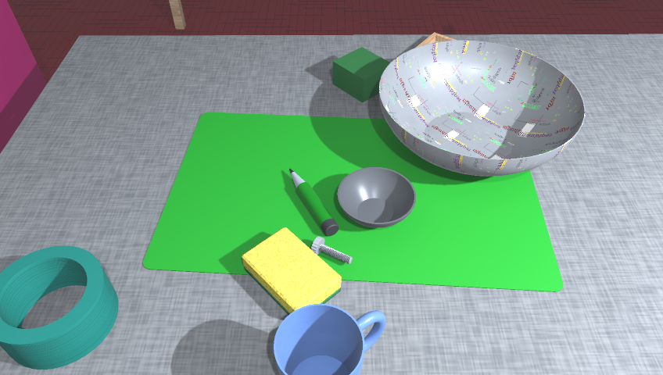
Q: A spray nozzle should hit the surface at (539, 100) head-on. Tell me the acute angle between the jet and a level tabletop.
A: 42°
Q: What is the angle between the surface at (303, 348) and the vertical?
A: 6°
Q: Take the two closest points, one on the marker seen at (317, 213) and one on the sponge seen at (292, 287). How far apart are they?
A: 3.2 cm
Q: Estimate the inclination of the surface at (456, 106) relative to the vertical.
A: 60°
